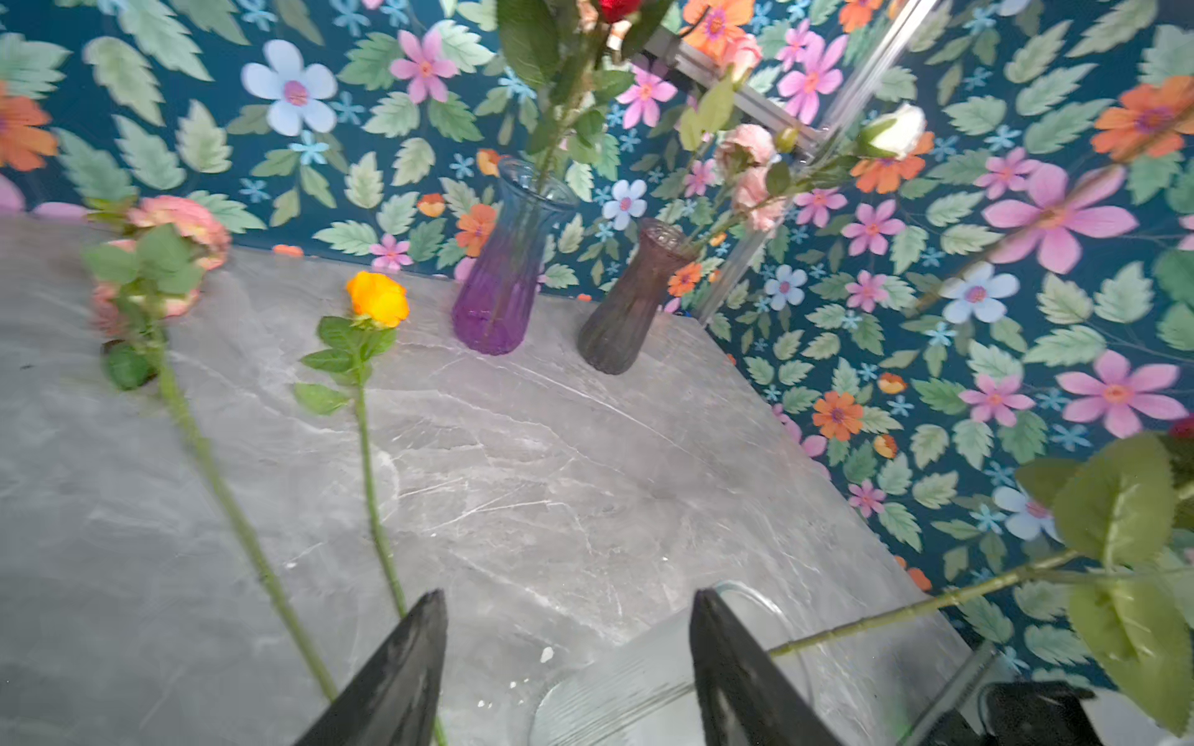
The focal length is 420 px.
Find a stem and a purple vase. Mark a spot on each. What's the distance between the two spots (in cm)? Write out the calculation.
Stem: at (176, 402), depth ≈ 35.5 cm
Purple vase: at (491, 312), depth ≈ 54.6 cm
Difference across the image ≈ 25.2 cm
Depth difference = 54.6 − 35.5 = 19.1 cm
Distance = √(difference across the image² + depth difference²) = √(25.2² + 19.1²) = 31.6 cm
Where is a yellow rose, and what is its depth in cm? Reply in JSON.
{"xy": [379, 296], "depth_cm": 50.5}
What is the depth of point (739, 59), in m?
0.569
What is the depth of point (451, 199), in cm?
62.9
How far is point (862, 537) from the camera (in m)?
0.670
